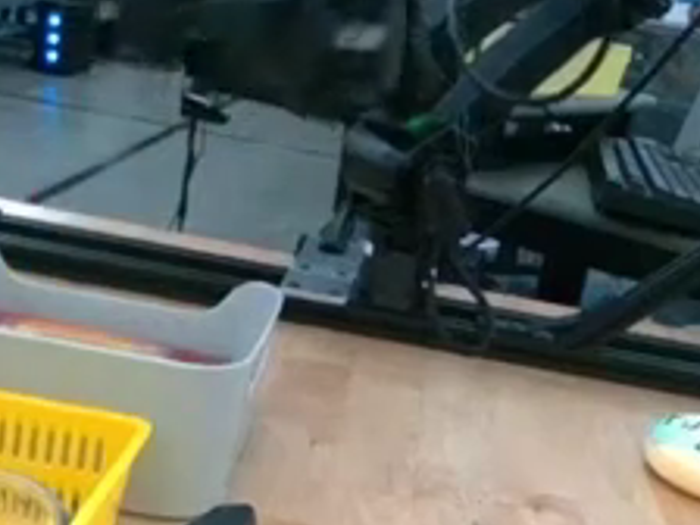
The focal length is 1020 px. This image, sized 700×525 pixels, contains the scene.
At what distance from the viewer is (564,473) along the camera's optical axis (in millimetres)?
575

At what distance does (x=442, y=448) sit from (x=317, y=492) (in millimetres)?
101

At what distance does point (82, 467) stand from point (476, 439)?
25.4 cm

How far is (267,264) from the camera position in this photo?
81.7 centimetres

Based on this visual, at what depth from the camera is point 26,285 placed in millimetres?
568

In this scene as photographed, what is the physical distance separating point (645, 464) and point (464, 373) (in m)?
0.150

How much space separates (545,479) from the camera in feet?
1.847

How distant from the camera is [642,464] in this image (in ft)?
1.972

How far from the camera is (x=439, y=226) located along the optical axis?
28.86 inches

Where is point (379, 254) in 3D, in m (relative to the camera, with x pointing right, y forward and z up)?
(0.023, 0.754, 0.004)

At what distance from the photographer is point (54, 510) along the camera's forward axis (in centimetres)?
43.4

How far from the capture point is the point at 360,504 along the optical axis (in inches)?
19.91

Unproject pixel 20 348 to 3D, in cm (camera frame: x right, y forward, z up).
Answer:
(-13.9, 43.8, -3.7)

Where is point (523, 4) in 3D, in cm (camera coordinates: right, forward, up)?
(12.6, 74.2, 18.3)

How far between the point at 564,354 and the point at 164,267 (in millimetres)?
307

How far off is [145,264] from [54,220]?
13.2 cm

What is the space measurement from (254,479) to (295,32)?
228 mm

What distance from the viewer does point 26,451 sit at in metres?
0.437
